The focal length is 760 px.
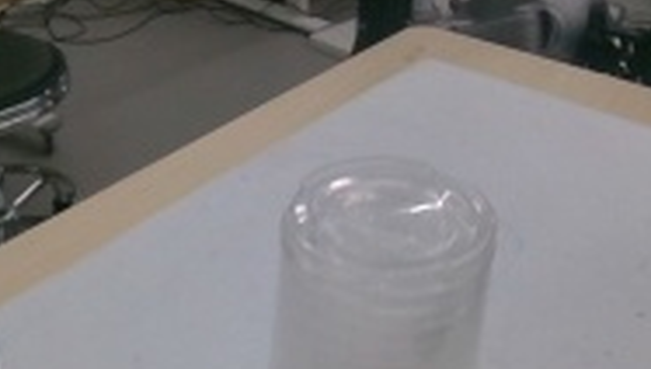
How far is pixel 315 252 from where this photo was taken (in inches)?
6.61

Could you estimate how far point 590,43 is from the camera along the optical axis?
1990mm

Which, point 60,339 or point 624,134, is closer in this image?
point 60,339

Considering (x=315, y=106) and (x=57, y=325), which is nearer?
(x=57, y=325)

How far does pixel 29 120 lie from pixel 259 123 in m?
0.633

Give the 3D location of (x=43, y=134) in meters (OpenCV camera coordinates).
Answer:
(-0.672, -0.119, 1.789)

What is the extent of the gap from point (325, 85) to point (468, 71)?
0.127 metres

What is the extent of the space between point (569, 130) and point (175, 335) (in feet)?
1.190

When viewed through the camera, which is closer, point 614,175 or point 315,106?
point 614,175

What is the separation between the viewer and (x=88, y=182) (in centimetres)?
164.6

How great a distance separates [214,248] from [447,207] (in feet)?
0.994

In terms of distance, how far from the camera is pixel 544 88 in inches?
27.73

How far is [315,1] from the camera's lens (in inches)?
99.00

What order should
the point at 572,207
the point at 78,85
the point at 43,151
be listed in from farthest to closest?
the point at 78,85, the point at 43,151, the point at 572,207

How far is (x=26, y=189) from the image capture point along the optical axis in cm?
144.7

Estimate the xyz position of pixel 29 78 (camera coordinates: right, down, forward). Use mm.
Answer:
(-443, -157, 1130)

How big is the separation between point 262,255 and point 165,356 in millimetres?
100

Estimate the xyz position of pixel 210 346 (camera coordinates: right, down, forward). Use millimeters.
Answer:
(-61, 86, 392)

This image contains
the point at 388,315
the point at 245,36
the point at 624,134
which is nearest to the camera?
the point at 388,315

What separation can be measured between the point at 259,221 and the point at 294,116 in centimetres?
17.5

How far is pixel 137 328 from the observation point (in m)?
0.402

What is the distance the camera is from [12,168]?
147.7 centimetres

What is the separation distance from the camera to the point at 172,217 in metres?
0.492
